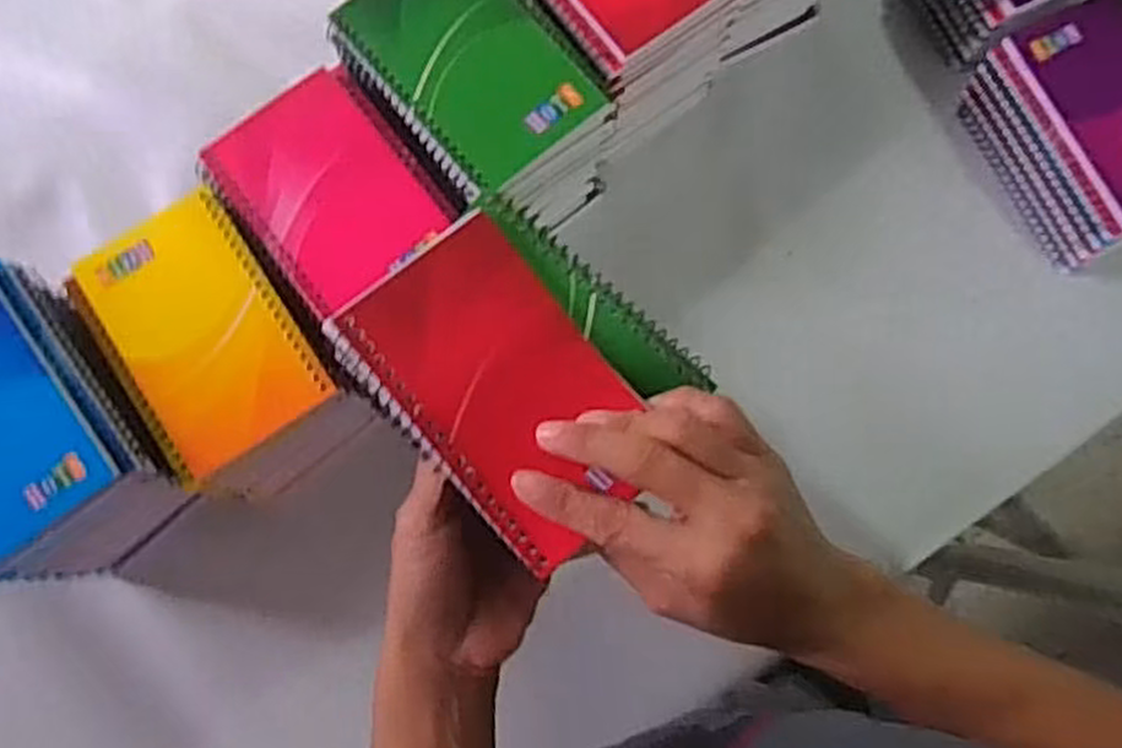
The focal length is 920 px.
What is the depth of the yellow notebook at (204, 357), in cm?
45.7
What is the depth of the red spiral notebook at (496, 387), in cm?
37.2
